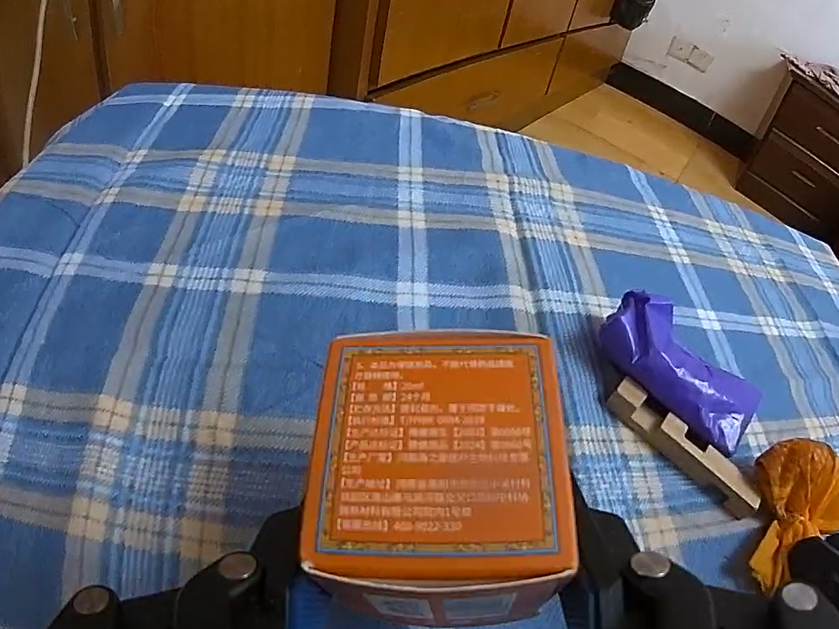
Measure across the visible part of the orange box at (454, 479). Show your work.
Physical size ≈ 4.4 cm
Opposite edges: (307, 479), (571, 479)
Size in pixels = 571 − 307 = 264 px
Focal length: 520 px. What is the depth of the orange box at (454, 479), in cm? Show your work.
Depth = focal length × physical size ÷ size in pixels = 520 × 4.4 ÷ 264 = 8.7 cm
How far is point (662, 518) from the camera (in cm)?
16.6
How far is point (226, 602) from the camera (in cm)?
6.5
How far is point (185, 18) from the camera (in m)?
0.49
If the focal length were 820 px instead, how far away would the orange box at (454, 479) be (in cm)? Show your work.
Depth = focal length × physical size ÷ size in pixels = 820 × 4.4 ÷ 264 = 13.7 cm
